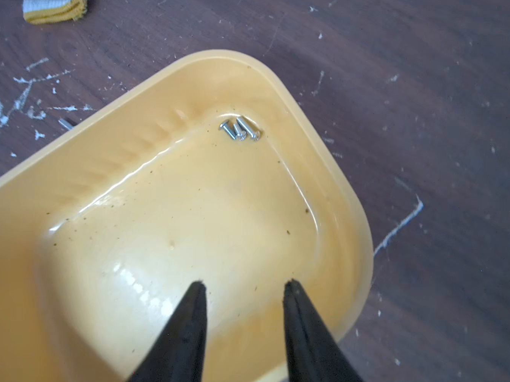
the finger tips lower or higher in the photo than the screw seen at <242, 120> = lower
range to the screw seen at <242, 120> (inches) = 8.2
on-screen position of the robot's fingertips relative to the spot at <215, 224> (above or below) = below
